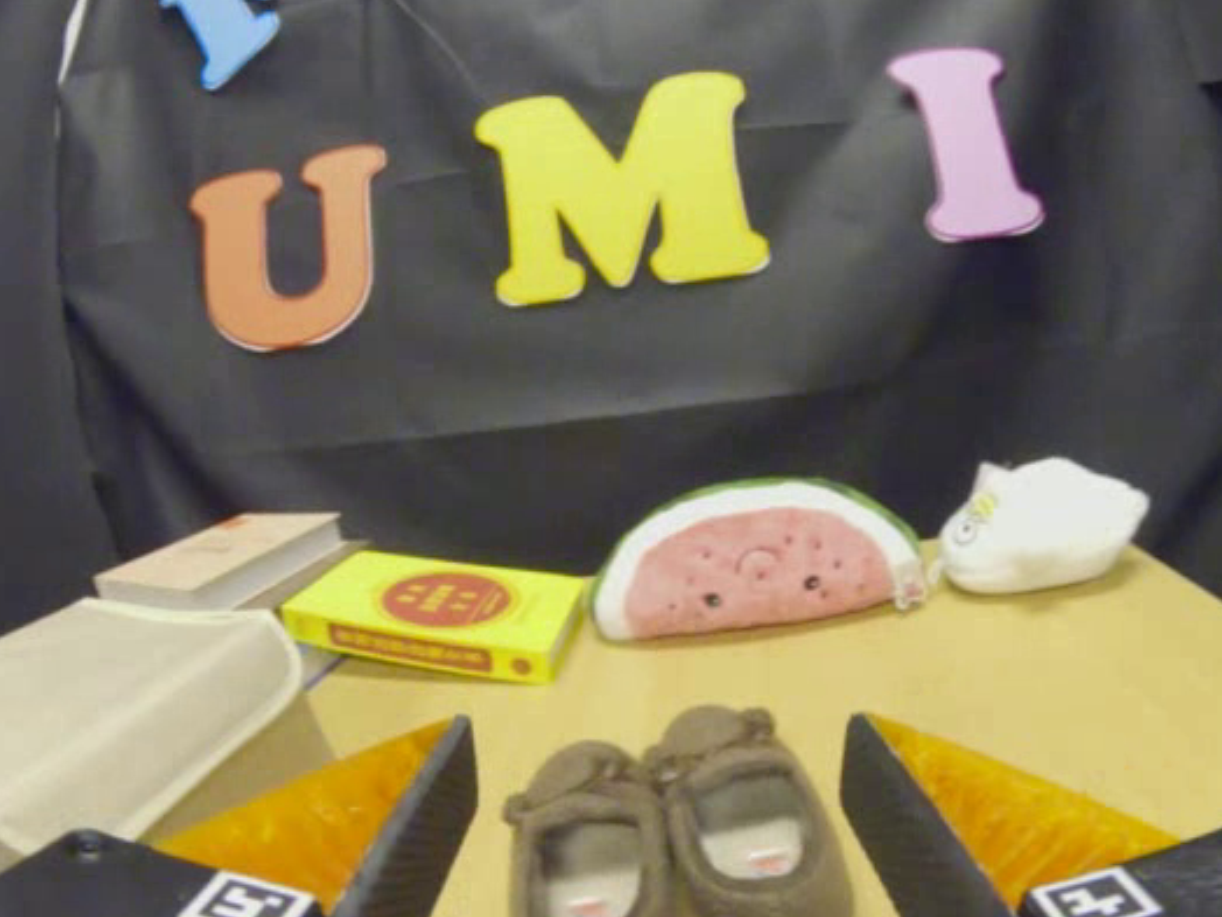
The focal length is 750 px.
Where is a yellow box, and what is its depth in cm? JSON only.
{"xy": [437, 614], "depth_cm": 61.8}
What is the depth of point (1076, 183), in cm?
89.6
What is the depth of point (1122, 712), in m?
0.395
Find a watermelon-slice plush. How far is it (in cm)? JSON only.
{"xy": [759, 561], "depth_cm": 63.1}
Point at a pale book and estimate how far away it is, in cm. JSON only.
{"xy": [227, 558], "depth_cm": 64.8}
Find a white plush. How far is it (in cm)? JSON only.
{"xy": [1038, 523], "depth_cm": 58.7}
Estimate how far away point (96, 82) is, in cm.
96.5
